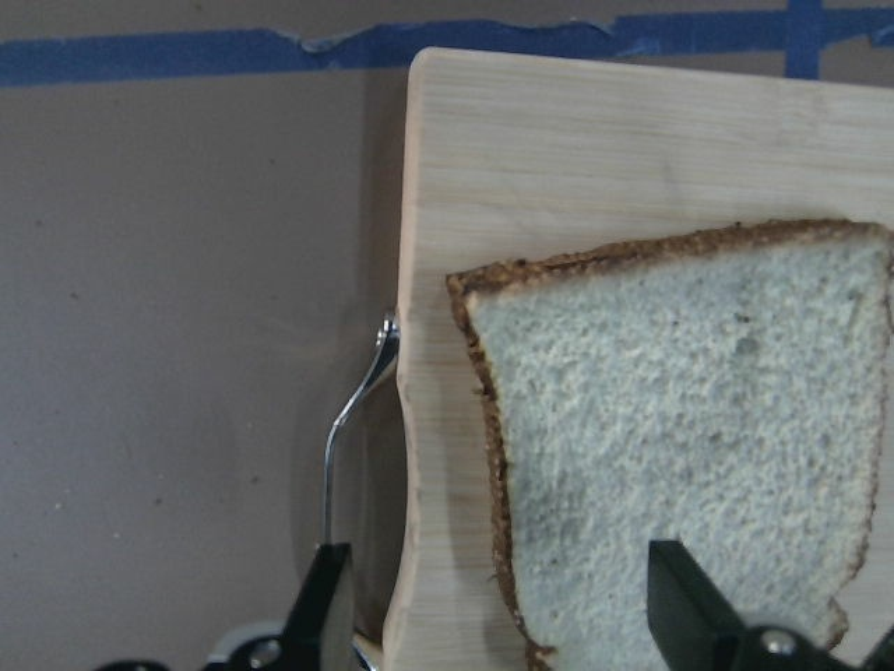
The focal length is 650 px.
fingertip aim correction toward the cutting board at pixel column 559, row 154: Right: 1 centimeter, up: 10 centimeters
the bread at pixel column 685, row 448 lateral side relative to the gripper: Right
depth reading for the bread at pixel column 685, row 448: 16 centimeters
